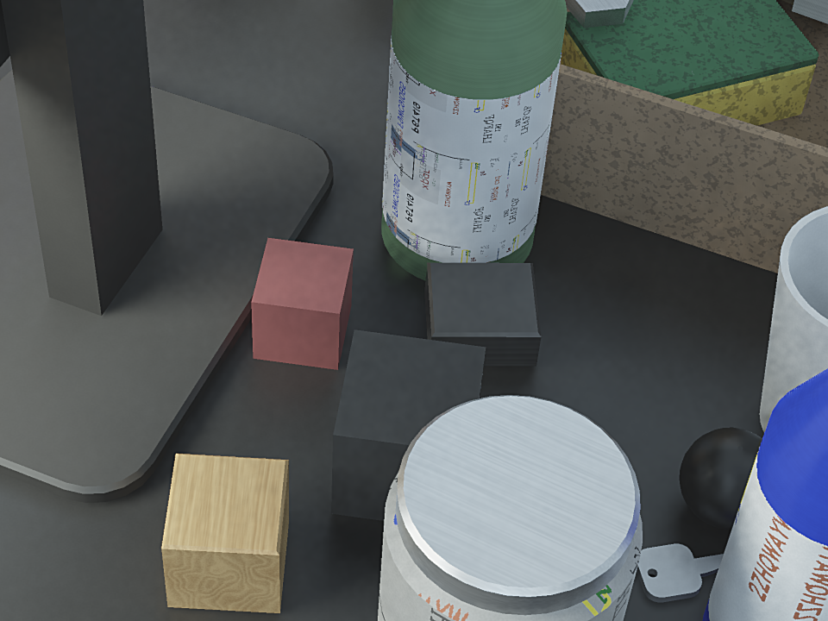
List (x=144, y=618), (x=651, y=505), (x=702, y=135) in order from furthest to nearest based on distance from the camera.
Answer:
1. (x=702, y=135)
2. (x=651, y=505)
3. (x=144, y=618)

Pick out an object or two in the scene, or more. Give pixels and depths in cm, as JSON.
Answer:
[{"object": "block", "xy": [226, 533], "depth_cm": 63.4}]

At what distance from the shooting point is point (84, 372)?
28.34 inches

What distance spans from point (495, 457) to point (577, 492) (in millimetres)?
29

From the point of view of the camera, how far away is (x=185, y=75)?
85.5 centimetres

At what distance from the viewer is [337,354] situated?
2.403 feet

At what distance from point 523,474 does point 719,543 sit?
0.491 ft

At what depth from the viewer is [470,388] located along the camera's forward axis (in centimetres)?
67.1

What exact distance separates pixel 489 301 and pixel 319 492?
0.363 ft

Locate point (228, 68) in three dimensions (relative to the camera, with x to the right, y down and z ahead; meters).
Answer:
(-0.091, -0.118, 0.860)

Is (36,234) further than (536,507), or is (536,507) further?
(36,234)

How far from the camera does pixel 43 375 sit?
2.354ft

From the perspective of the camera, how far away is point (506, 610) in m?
0.554

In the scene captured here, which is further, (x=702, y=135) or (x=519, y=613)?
(x=702, y=135)

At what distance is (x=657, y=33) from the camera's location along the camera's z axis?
0.829 meters

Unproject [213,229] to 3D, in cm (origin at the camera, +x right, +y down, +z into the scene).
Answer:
(-8.8, -3.6, 77.5)

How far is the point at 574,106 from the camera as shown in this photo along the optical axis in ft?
2.517

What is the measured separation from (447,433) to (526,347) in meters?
0.157
